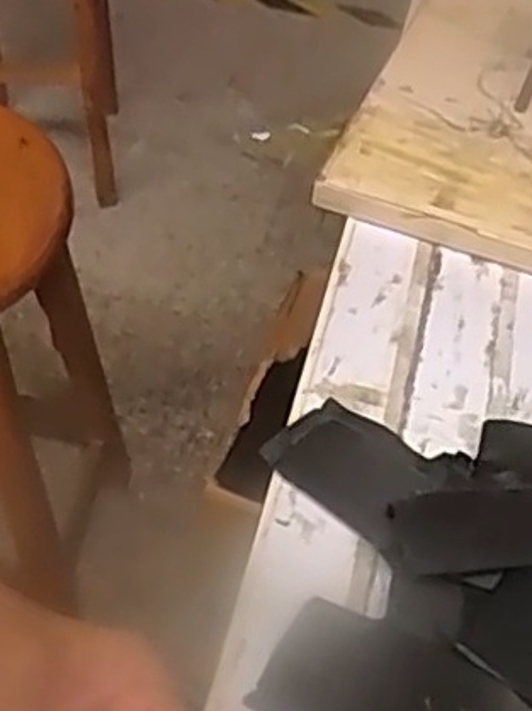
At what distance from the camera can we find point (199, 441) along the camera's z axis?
137.9 centimetres

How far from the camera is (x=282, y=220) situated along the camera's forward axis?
1.731m

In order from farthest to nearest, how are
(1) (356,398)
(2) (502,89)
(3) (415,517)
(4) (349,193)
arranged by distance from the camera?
(2) (502,89) → (4) (349,193) → (1) (356,398) → (3) (415,517)

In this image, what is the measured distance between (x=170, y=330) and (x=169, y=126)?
1.917ft

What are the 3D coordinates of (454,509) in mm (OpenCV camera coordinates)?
(77, 64, 411)

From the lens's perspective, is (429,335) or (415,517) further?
(429,335)

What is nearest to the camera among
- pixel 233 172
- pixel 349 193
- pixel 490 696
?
pixel 490 696

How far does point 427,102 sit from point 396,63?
0.041 meters

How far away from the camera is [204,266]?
1646 millimetres

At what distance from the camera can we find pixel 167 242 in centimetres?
166.9

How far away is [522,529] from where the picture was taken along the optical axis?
40.4cm

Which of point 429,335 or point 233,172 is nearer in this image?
point 429,335

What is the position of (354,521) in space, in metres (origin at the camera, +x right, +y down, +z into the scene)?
(0.037, 0.071, 0.421)

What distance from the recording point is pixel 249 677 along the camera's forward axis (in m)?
0.383

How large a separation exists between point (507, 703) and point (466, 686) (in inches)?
0.55

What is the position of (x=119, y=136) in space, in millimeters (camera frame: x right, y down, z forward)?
(-283, -420, 1887)

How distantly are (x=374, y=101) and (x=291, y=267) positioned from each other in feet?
3.430

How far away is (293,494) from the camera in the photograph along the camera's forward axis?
440mm

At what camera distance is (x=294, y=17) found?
7.126ft

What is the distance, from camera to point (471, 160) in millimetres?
570

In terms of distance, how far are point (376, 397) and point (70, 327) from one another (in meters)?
0.609

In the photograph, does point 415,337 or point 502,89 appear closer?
point 415,337

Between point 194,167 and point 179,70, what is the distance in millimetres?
418
